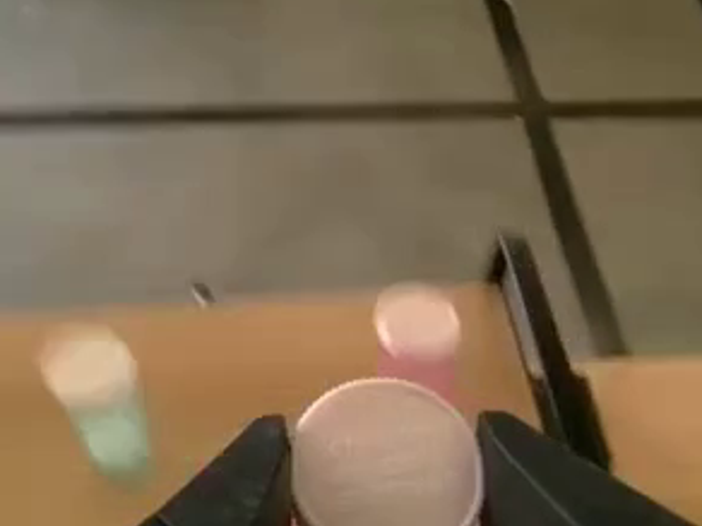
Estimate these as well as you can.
Q: distance between the shelf at 251,349 and pixel 525,205, in feet?
5.1 feet
I want the one farther from the camera, the shelf at 251,349 or pixel 573,44.
pixel 573,44
So how far away from us is pixel 525,205 in this picture, in feet?
5.9 feet
Could you tell me how far apart pixel 573,44 and pixel 619,94 really are, in feet?
0.8 feet
What's the camera depth reading for pixel 409,176, in feet?
6.0 feet
Tell me if pixel 357,234 is beyond 13 feet from the camera. Return a boolean.
false
Which is closer: pixel 145,399, pixel 619,94?
pixel 145,399
What's the range from the camera to pixel 162,22, in feet?
7.1 feet
